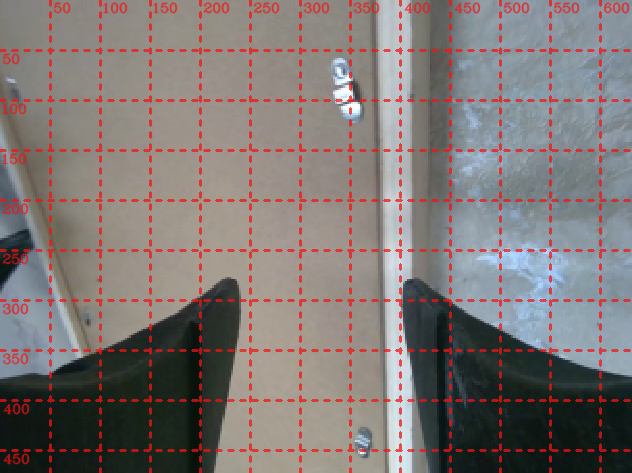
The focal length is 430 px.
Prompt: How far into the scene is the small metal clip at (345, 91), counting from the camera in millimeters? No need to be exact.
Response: About 178 mm.

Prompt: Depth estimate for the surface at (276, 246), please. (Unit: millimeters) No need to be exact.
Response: About 231 mm.

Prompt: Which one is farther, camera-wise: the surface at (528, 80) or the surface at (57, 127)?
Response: The surface at (57, 127).

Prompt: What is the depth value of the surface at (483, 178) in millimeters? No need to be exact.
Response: About 166 mm.

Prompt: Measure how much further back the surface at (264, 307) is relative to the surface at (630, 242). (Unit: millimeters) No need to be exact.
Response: About 107 mm.

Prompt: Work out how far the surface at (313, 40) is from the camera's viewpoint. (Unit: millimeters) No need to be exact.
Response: About 177 mm.

